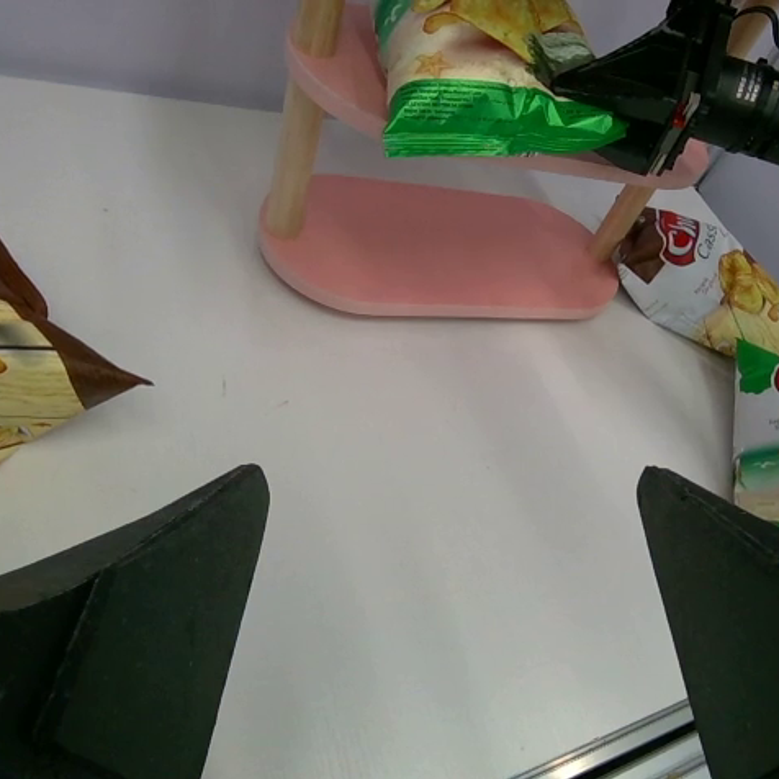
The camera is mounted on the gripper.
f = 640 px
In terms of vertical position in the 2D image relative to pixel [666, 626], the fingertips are further up.
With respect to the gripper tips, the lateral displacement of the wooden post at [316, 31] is 10.3 cm left.
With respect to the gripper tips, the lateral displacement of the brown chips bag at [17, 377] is 24.5 cm left.
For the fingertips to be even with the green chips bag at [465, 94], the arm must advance 31.0 cm.
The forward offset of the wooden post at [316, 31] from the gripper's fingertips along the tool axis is 39.0 cm.
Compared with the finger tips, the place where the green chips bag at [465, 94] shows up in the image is higher.
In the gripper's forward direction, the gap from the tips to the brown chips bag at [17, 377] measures 14.9 cm.
